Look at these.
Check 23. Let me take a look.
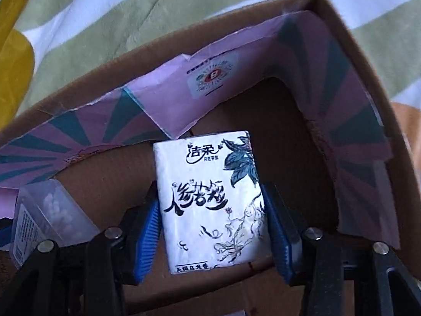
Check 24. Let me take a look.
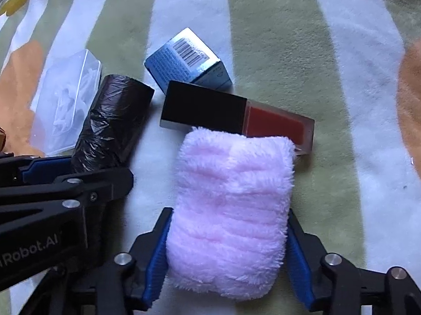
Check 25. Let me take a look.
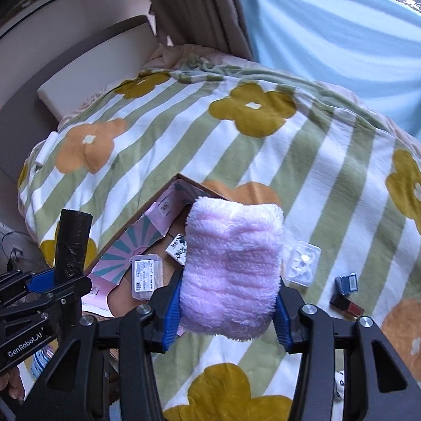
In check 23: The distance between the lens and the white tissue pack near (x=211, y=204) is 3.8 in.
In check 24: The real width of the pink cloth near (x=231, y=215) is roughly 1.9 in.
